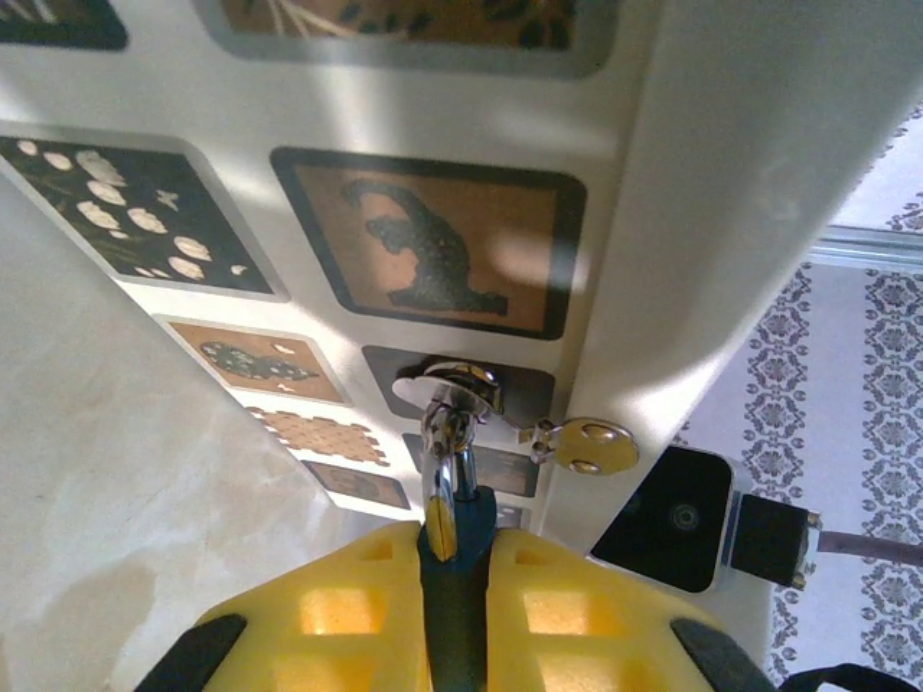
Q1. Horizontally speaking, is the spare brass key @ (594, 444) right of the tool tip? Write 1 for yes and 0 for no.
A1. 1

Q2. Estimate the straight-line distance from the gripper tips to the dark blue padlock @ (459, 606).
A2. 0.010 m.

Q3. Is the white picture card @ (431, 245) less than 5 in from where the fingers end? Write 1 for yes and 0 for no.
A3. 1

